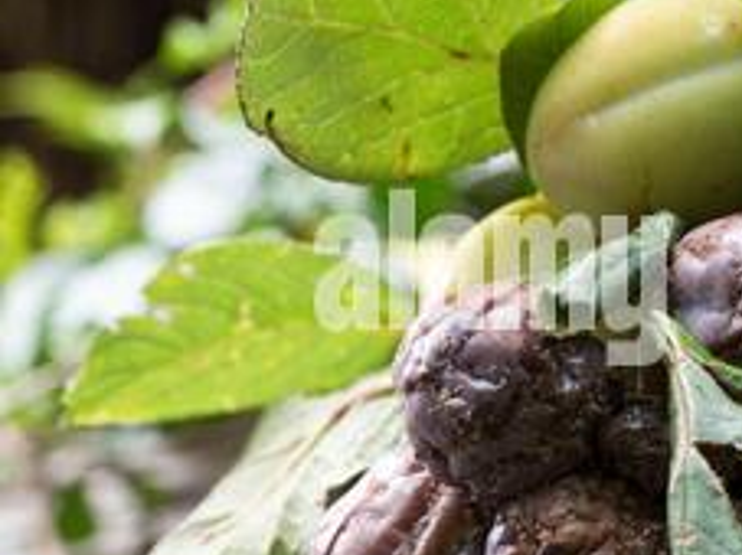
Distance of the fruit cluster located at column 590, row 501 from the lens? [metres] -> 0.516
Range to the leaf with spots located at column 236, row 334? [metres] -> 0.685
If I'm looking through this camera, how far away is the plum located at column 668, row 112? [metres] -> 0.559
